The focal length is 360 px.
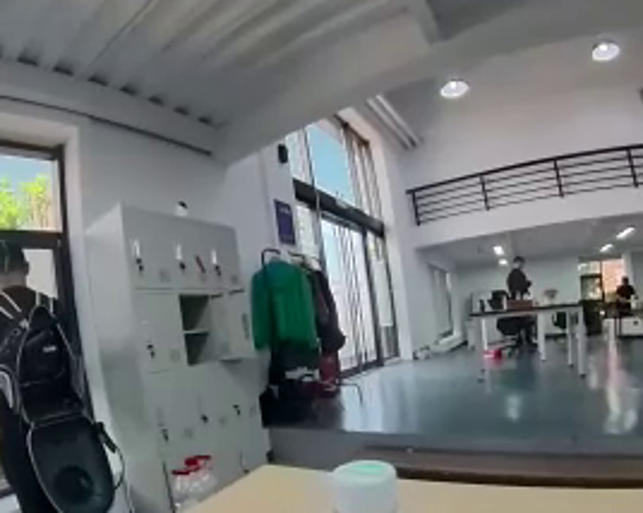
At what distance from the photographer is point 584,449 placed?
1.717 m

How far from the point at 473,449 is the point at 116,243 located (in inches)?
94.75

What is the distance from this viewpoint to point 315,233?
14.615ft

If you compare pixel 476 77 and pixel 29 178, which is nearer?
pixel 29 178

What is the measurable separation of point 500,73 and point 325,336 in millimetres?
5643

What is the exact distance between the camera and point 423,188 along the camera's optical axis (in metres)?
6.364

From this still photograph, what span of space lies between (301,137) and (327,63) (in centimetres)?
222.0

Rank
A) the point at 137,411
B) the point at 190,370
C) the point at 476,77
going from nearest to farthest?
the point at 137,411 < the point at 190,370 < the point at 476,77

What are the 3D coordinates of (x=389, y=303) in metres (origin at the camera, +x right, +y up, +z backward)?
(1.049, -0.683, -5.564)

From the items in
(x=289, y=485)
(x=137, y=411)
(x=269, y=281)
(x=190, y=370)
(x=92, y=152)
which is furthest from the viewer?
(x=269, y=281)

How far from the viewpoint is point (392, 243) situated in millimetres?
5707

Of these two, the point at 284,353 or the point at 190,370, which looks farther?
the point at 284,353

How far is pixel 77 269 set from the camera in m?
1.980

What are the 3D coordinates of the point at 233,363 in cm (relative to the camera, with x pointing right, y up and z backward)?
(-53.5, -63.5, -210.9)

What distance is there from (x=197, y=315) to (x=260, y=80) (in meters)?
1.706

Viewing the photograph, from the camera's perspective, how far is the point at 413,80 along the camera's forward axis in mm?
2421

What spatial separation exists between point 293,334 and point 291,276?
46.6 cm

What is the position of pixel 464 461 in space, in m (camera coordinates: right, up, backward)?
(0.876, -1.134, -1.831)

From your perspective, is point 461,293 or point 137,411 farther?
point 461,293

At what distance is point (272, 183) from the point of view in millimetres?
3670

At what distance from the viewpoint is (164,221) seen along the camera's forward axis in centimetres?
197.6

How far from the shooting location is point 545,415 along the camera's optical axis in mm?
2245

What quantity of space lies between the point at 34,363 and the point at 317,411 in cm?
235.3
